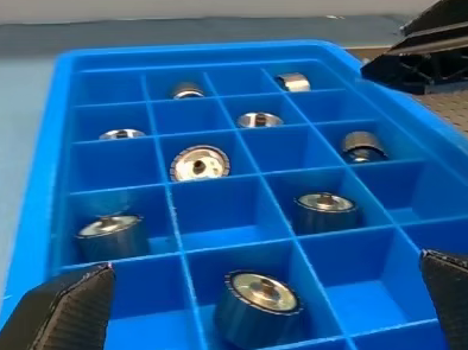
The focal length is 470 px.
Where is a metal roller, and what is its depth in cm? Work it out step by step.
Position in the image: (258, 312)
Endpoints: (217, 305), (301, 320)
Size in the image = sqrt((301 - 217)**2 + (320 - 305)**2) = 85 px
Actual size ~ 3.5 cm
Depth = focal length * actual size / size in the image = 470 * 3.5 / 85 = 19.4 cm
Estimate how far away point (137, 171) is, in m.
0.293
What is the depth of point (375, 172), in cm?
26.6
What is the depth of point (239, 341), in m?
0.189
